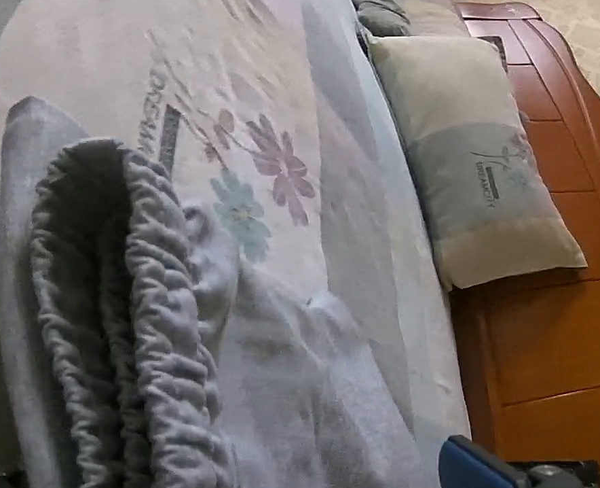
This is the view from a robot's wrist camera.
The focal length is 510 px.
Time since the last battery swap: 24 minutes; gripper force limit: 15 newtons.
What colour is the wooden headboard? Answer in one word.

Brown

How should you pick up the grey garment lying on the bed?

Grip the fabric gently, without overstretching it.

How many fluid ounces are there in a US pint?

There are 16 US fluid ounces in a US pint.

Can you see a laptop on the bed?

No, there isn't one.

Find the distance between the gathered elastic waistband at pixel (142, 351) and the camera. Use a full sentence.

The estimated depth of the gathered elastic waistband at pixel (142, 351) from the camera is 10.2 cm.

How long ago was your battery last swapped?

My battery was last swapped 24 minutes ago.

